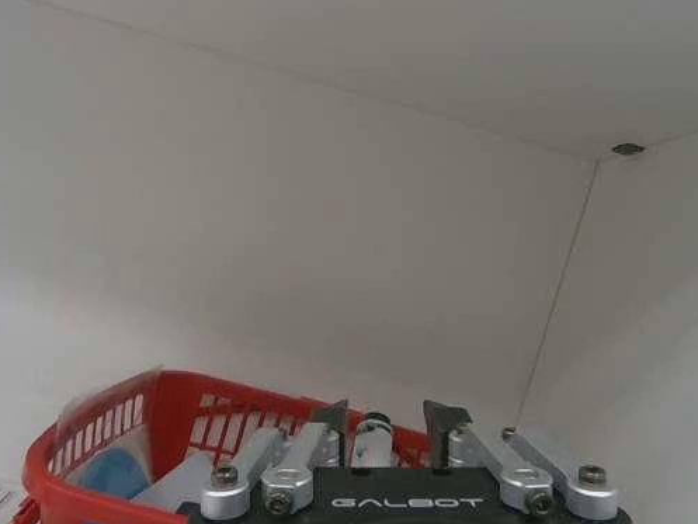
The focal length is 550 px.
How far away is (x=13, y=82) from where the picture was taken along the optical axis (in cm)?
38.2

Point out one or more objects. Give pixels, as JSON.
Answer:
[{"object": "red basket", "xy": [129, 436]}]

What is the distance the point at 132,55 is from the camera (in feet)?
1.248

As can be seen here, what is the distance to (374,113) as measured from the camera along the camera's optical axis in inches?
15.05

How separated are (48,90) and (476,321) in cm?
33.5

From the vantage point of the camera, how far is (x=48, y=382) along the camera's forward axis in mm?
395

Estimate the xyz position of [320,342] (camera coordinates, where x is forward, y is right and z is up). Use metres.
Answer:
(0.392, -0.020, -0.058)

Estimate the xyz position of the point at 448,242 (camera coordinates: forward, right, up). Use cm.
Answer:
(38.6, 7.0, 1.3)

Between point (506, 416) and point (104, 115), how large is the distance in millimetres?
351

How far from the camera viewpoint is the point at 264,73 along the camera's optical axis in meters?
0.382

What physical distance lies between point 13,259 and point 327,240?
0.728 feet

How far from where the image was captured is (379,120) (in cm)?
38.3

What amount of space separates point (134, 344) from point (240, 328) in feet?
0.254

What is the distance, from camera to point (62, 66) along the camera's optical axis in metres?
0.381

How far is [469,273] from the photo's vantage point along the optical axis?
0.387 metres
